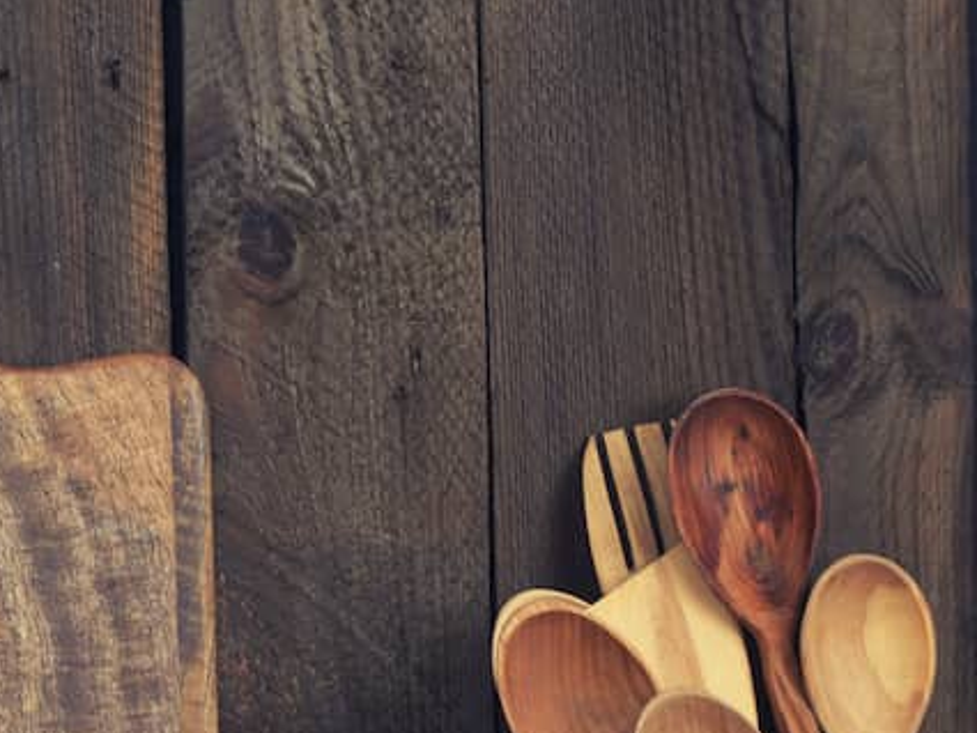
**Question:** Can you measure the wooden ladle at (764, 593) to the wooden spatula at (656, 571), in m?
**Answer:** 0.03 m

